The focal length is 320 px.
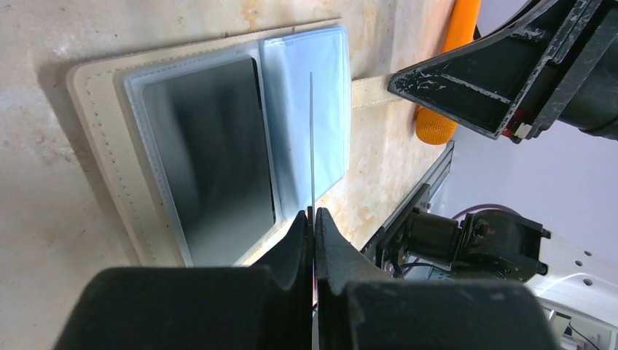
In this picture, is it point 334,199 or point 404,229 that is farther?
point 404,229

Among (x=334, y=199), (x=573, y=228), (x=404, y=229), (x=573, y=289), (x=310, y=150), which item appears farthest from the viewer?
(x=573, y=228)

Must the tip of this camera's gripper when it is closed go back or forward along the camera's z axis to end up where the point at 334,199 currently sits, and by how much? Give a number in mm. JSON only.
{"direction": "forward", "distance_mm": 93}

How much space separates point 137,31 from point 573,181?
712mm

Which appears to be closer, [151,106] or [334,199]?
[151,106]

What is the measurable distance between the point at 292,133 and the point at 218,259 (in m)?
0.071

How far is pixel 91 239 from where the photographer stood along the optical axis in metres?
0.099

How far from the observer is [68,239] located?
0.307 feet

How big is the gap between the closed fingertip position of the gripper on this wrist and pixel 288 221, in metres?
0.038

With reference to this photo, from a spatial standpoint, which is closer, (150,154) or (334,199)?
(150,154)

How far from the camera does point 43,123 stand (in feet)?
0.271

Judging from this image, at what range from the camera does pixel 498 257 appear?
0.337 meters

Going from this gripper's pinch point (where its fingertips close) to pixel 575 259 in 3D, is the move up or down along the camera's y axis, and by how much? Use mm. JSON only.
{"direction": "down", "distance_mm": 71}

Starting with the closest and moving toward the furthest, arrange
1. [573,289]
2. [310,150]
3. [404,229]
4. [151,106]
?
1. [151,106]
2. [310,150]
3. [573,289]
4. [404,229]

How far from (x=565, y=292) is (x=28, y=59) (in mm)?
441

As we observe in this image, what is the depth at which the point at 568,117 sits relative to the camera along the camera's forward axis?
0.203m

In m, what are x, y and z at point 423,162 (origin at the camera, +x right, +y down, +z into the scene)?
(0.165, -0.019, 0.473)

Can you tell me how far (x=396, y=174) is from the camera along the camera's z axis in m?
0.369

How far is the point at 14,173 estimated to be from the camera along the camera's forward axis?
8.0 centimetres

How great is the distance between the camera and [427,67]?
0.214 m

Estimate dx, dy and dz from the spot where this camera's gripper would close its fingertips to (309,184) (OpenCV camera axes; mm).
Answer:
(-3, -14, 38)

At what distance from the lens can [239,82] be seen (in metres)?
0.126

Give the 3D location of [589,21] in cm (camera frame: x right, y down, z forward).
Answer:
(15.3, -8.5, 17.3)

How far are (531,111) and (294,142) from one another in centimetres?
15.2

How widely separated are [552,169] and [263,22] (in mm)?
645

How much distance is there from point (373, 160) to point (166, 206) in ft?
0.703

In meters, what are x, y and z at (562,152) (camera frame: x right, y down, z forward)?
(0.450, -0.040, 0.563)
